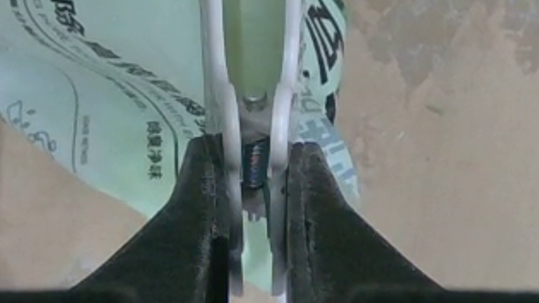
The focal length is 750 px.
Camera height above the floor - 41.0 cm.
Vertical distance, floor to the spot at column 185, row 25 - 25.1 cm.
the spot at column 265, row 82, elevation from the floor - 27.5 cm.
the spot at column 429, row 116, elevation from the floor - 0.0 cm.
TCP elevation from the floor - 27.0 cm.
